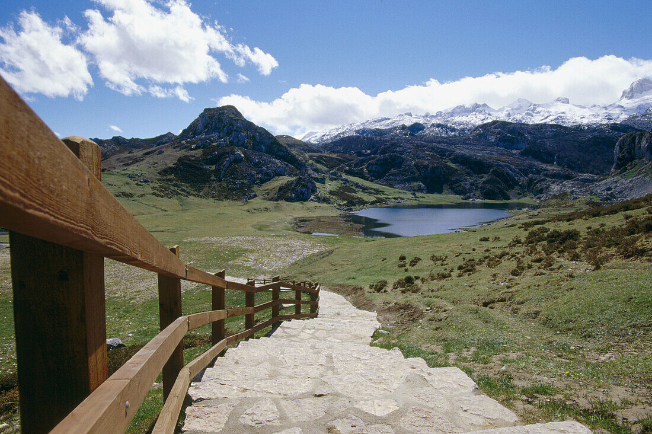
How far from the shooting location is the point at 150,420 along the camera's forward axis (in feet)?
15.5

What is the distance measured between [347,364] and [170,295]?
12.6ft

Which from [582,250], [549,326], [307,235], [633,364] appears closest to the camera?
[633,364]

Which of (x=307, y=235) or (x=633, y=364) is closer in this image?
(x=633, y=364)

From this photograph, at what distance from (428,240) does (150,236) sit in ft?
132

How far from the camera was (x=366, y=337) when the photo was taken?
11.1 m

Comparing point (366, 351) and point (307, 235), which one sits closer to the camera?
point (366, 351)

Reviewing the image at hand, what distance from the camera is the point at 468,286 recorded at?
1784cm

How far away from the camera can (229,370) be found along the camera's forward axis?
5.43 meters

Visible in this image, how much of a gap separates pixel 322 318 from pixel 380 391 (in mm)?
9315

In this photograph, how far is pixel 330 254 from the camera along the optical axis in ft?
146

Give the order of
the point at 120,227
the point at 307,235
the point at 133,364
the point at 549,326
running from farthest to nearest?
the point at 307,235 > the point at 549,326 > the point at 133,364 > the point at 120,227

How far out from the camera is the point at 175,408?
3.26 metres

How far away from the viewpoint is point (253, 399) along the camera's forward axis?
445cm

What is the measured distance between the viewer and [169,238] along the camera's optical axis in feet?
213

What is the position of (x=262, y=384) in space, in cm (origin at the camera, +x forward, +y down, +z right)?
(502, 261, -98)

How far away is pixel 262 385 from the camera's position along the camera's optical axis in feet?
16.3

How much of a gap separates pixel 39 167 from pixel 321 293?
2325cm

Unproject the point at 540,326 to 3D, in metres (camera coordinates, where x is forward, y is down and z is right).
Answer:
(10.52, 3.57, 7.02)

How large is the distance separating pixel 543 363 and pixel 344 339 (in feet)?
18.0

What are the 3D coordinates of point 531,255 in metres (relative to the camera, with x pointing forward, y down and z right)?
(20.61, 2.45, 13.14)

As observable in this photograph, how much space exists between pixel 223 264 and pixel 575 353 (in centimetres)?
3799

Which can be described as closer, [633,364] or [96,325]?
[96,325]
